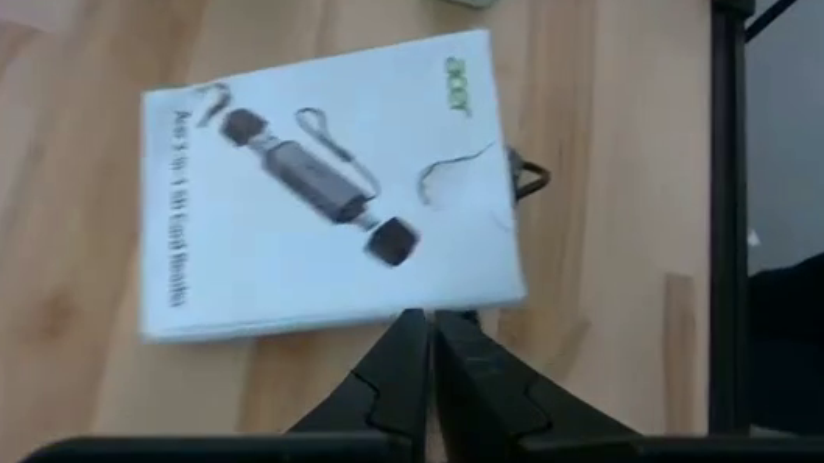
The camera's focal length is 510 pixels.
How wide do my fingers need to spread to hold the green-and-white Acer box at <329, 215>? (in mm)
120
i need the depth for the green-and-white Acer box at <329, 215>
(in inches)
6.2
